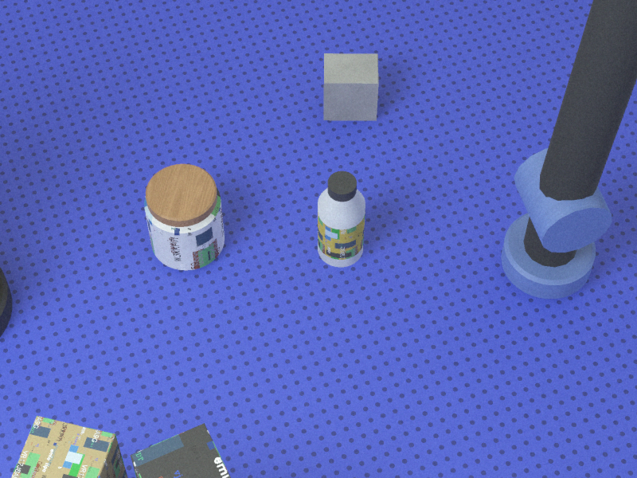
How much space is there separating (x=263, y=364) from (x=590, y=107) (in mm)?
429

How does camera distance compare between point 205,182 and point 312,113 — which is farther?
point 312,113

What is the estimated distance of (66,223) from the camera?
1.461 m

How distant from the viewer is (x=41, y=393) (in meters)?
1.341

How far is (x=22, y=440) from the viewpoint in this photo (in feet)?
4.303

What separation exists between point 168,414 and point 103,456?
0.252 m

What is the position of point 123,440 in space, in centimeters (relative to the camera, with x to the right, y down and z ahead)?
(-19.5, 20.2, 131.1)

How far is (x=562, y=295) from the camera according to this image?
1.398 metres

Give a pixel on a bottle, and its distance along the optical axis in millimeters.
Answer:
(341, 221), 1359 millimeters

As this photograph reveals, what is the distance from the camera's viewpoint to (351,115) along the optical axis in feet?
5.043

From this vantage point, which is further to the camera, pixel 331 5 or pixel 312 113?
pixel 331 5

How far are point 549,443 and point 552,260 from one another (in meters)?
0.194

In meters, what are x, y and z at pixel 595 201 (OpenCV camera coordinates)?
(0.274, -0.036, 1.294)

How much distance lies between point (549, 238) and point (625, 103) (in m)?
0.181

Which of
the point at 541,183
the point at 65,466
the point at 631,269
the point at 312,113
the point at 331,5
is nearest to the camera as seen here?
the point at 65,466

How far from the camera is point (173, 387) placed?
4.413 feet

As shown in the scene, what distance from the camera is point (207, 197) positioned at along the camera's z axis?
4.469 ft

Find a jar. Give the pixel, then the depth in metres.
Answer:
[184, 217], 1.348 metres

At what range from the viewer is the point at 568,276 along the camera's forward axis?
138.1 centimetres
